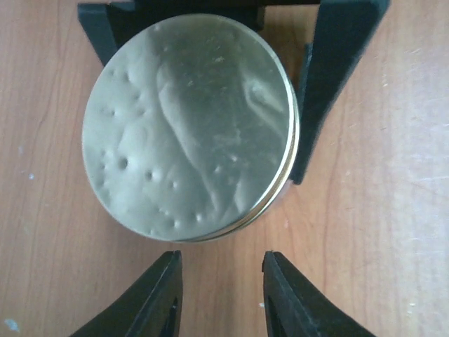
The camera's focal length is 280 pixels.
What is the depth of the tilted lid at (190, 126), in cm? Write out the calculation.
True size ≈ 7.9 cm
Edge pixels: (190, 15), (190, 241)
Size in pixels = 241 − 15 = 226 px
Distance = focal length × true size ÷ size in pixels = 280 × 7.9 ÷ 226 = 9.8 cm
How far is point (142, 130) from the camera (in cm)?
10.1
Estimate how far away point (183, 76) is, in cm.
10.0
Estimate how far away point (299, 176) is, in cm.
12.6
